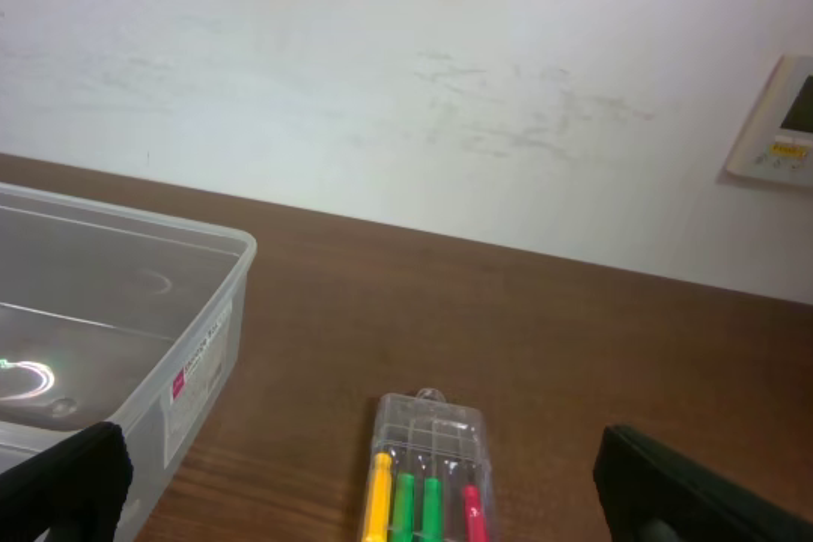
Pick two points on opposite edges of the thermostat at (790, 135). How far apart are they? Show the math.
Actual size: about 12.5 cm
Edge pixels: (786, 181), (799, 58)
Apparent size = sqrt((799 - 786)^2 + (181 - 58)^2) = 124 px
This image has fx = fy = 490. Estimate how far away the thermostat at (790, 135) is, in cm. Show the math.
Depth = focal length * actual size / apparent size = 490 * 12.5 / 124 = 49.4 cm
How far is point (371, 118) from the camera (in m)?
0.57
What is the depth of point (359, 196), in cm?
61.7
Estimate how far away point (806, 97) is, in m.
0.49
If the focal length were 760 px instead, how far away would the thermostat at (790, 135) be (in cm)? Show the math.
Depth = focal length * actual size / apparent size = 760 * 12.5 / 124 = 76.6 cm
